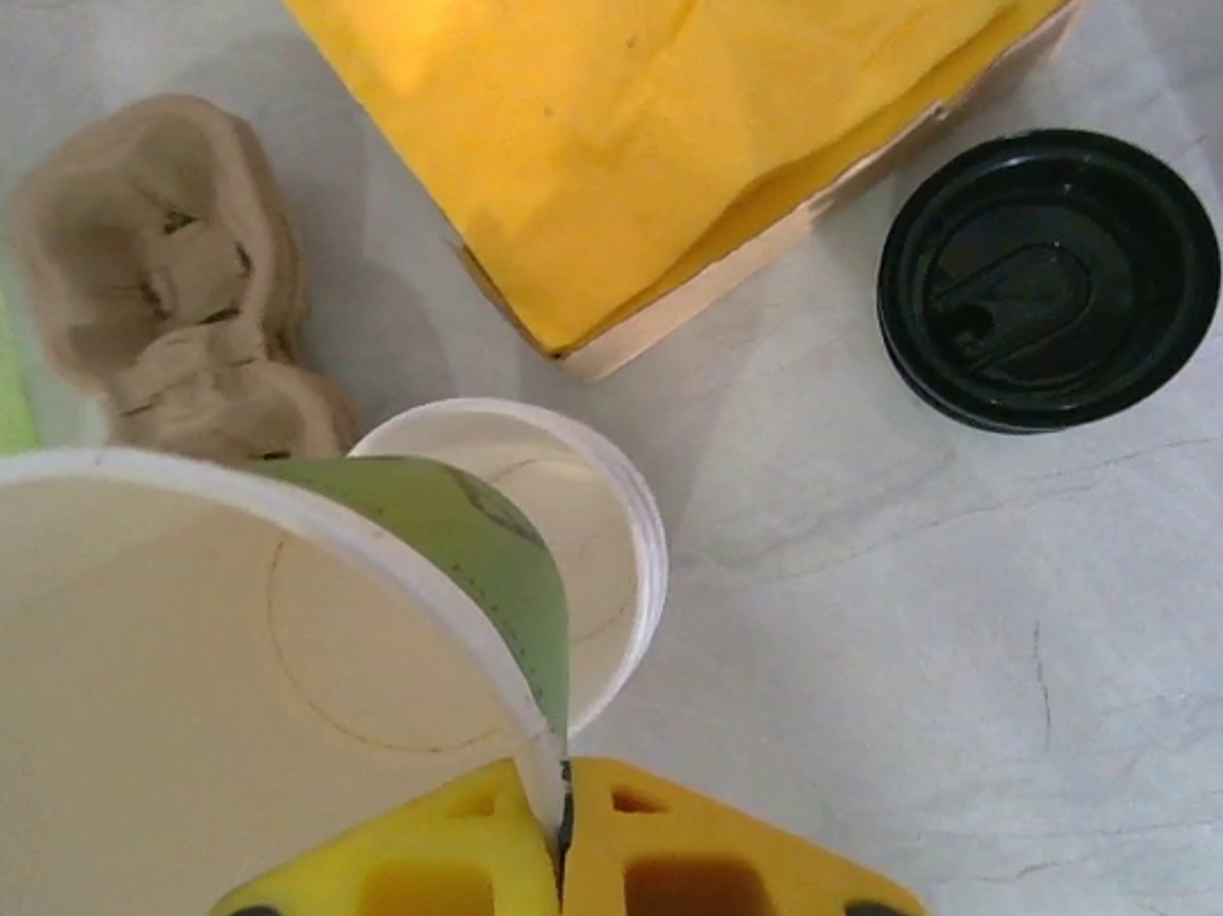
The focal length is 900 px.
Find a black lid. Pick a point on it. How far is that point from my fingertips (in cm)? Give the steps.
Where the fingertips would meet: pixel (559, 810), depth ≈ 9.3 cm
Black lid: pixel (1048, 274), depth ≈ 27.8 cm
Forward = object depth − fingertip depth = 27.8 − 9.3 = 18.5 cm
Right of the fingertips ≈ 15.6 cm
Down from the fingertips ≈ -9.7 cm
Total distance = √(forward² + right² + down²) = √(18.5² + 15.6² + (-9.7)²) = 26.1 cm
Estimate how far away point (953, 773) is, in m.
0.321
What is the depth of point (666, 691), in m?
0.346
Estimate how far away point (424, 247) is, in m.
0.370
